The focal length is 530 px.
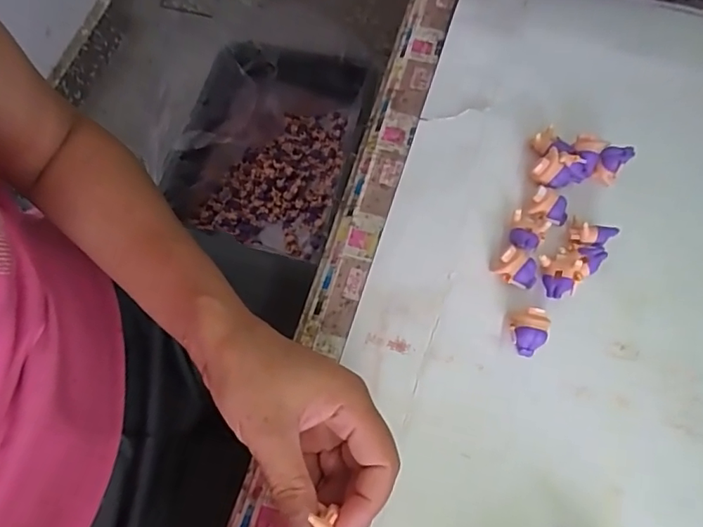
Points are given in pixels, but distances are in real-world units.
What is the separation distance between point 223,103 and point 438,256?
850 mm

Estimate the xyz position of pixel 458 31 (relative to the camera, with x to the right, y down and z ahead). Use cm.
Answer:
(9.2, -20.0, 46.4)

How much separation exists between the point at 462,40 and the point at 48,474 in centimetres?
45.2

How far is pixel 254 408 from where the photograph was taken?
26.6 centimetres

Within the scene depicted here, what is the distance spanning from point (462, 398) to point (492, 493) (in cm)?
5.6

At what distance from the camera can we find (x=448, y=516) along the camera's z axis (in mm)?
312

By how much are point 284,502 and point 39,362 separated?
18.4 centimetres

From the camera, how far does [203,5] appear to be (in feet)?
5.065

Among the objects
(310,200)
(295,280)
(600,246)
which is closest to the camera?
(600,246)

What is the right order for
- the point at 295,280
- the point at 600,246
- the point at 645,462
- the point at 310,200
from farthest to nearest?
the point at 310,200 → the point at 295,280 → the point at 600,246 → the point at 645,462

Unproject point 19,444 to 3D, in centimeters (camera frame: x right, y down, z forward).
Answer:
(-20.2, 11.0, 31.9)

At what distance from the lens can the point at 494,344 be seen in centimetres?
35.6

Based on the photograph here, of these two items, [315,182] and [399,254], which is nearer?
[399,254]

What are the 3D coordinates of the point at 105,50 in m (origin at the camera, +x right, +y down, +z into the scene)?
(-0.616, -0.534, 1.317)

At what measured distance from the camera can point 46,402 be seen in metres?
0.332

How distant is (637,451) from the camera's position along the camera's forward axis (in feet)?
1.079

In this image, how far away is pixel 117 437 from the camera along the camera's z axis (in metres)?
0.365

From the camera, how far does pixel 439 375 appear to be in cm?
34.5

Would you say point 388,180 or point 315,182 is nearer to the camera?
point 388,180

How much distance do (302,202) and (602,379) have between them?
85.6 centimetres

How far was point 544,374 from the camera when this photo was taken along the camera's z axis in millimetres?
345

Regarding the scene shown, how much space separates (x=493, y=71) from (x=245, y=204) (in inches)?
30.55

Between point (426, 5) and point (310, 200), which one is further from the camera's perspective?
point (310, 200)
